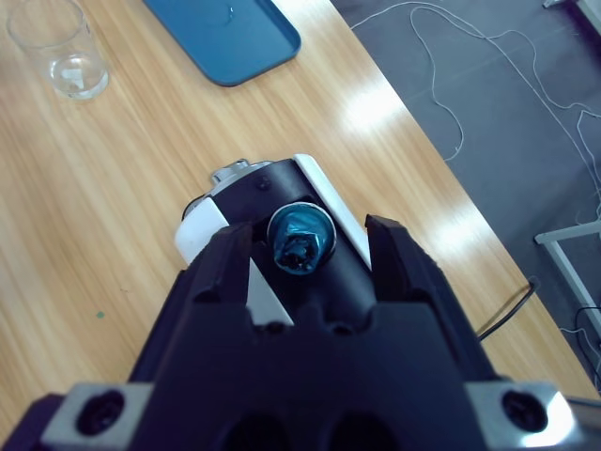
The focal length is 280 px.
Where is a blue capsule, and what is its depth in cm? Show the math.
Pixel: (299, 240)
Edge pixels: (290, 204), (313, 271)
Apparent size = √((313 - 290)² + (271 - 204)²) = 71 px
Physical size ≈ 3.4 cm
Depth = focal length · physical size / apparent size = 280 · 3.4 / 71 = 13.4 cm
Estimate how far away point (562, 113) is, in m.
1.921
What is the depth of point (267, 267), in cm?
13.4
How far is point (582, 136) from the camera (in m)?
1.921
